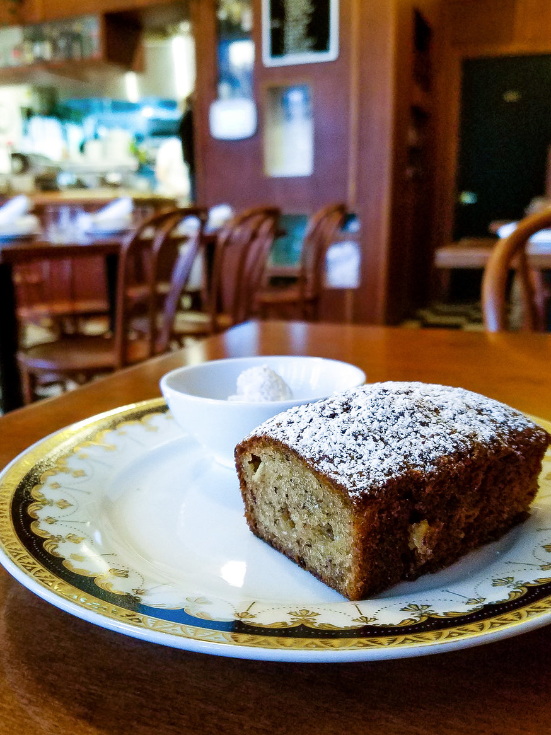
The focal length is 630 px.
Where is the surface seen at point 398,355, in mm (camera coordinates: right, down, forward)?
(199, -20, 1032)

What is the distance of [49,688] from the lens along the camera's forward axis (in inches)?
13.1

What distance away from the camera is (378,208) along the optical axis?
14.0ft

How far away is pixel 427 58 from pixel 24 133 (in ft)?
13.7

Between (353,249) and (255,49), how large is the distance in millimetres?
1493

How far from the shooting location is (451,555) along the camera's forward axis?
44 centimetres

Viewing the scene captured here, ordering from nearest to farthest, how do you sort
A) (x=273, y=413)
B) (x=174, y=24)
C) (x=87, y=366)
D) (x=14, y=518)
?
(x=14, y=518) < (x=273, y=413) < (x=87, y=366) < (x=174, y=24)

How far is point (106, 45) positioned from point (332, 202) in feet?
7.04

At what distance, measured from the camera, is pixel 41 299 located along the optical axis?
487cm

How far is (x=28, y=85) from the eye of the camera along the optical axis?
5.86 m

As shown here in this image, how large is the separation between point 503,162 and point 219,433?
6381 mm

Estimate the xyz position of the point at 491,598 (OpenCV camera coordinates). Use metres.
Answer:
(0.12, 0.13, 0.36)

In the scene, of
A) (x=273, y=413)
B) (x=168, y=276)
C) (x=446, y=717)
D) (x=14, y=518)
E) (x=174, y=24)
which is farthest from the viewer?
(x=174, y=24)

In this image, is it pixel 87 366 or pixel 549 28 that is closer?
pixel 87 366

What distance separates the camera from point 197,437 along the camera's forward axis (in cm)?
60

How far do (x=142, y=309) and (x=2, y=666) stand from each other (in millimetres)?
3115

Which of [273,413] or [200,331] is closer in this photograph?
[273,413]

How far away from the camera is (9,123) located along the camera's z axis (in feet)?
22.1

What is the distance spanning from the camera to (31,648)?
36 cm

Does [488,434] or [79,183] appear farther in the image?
[79,183]

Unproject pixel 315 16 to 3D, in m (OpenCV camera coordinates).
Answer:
(0.26, -2.26, 4.08)

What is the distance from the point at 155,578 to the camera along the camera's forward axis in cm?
40

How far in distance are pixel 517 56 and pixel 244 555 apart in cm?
657
